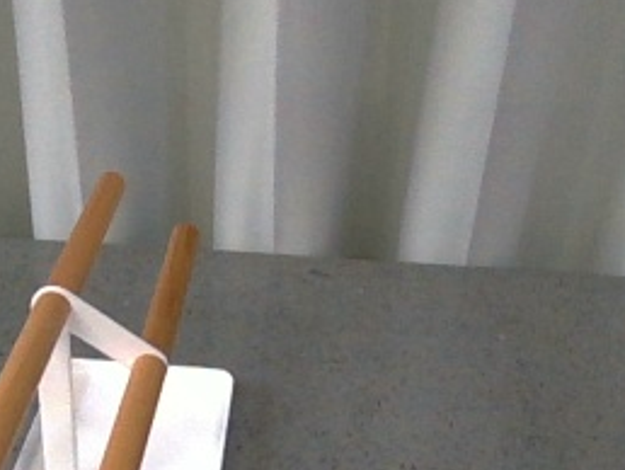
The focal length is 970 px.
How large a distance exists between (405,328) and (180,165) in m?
0.211

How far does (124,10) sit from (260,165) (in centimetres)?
13.9

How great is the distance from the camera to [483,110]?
0.667m

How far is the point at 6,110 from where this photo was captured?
698 millimetres

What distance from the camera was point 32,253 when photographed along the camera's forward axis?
0.709 meters

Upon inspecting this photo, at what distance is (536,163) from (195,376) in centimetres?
29.7

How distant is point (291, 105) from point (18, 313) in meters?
0.232

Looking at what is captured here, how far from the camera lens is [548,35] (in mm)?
656

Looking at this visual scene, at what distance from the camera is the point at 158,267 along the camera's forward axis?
71.2 cm

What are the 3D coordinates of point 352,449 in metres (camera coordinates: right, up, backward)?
(0.022, -0.121, -0.538)

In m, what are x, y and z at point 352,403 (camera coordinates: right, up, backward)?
(0.023, -0.101, -0.576)

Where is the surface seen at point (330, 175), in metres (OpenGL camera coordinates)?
(0.012, 0.042, -0.707)

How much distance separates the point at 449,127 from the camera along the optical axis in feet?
2.231

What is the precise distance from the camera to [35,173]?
0.704m

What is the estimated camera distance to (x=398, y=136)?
709 mm

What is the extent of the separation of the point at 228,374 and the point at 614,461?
22.7cm

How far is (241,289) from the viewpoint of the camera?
0.690 metres
